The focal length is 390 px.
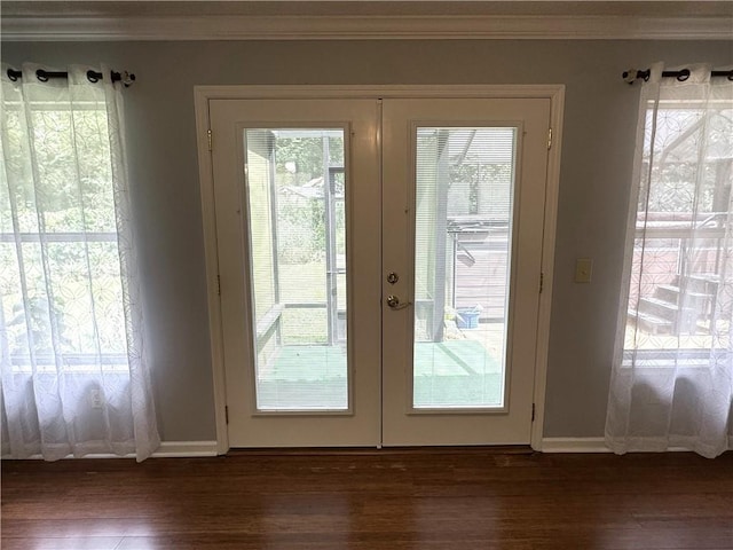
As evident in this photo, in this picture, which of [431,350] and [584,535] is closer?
[584,535]

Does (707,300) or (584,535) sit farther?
(707,300)

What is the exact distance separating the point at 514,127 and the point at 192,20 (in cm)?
160

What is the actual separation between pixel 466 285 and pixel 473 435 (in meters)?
0.87

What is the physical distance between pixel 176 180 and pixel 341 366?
128 cm

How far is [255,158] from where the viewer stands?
1.95 m

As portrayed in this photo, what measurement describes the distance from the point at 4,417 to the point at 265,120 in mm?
2103

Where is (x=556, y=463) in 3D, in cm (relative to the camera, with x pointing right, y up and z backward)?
(102, -102, -212)

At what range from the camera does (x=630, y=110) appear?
1915 millimetres

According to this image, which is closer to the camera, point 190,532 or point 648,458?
point 190,532

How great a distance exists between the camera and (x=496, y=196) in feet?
6.49

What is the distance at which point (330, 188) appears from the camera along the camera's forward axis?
1972mm

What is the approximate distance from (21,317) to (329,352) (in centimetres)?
155

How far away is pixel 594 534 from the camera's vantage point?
1.66m

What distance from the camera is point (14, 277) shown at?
1.93 metres

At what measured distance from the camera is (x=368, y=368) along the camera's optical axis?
7.02ft

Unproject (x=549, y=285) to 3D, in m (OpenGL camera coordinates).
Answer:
(0.96, -0.06, -2.05)

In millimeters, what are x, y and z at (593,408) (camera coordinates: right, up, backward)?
(1266, -743, -2186)

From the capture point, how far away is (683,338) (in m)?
2.01

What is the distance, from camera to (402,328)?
2.09 meters

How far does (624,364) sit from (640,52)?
60.9 inches
